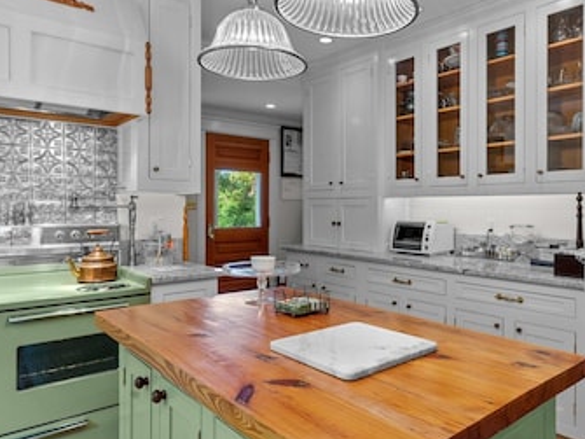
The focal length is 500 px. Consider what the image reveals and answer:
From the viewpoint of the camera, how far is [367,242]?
3931 mm

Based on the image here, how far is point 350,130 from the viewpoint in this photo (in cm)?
407

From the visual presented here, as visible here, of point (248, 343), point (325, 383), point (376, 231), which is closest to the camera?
point (325, 383)

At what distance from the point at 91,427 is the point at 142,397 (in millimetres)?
1138

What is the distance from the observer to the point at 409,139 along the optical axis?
11.9 ft

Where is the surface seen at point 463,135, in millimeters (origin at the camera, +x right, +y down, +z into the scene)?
(1154, -562, 3196)

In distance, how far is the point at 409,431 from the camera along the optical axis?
0.84 metres

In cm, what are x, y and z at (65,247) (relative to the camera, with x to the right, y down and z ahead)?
(-123, 15, 303)

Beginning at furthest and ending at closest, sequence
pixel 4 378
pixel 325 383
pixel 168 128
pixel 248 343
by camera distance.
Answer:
pixel 168 128 > pixel 4 378 > pixel 248 343 > pixel 325 383

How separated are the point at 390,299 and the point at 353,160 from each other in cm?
121

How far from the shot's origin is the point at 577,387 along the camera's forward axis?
240cm

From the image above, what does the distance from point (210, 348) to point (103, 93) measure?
1.91m

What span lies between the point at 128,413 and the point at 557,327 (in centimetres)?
204

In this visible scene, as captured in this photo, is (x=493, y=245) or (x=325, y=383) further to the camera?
(x=493, y=245)

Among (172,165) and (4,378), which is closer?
(4,378)

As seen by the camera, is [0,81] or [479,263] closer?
[0,81]

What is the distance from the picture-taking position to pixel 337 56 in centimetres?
417

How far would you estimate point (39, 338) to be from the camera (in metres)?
2.42

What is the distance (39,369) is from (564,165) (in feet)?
9.33

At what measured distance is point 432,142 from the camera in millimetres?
3416

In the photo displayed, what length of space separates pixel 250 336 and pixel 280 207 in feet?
17.8

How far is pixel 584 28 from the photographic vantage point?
238 centimetres

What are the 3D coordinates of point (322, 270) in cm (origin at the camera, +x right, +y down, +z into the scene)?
(27, 41, 411)
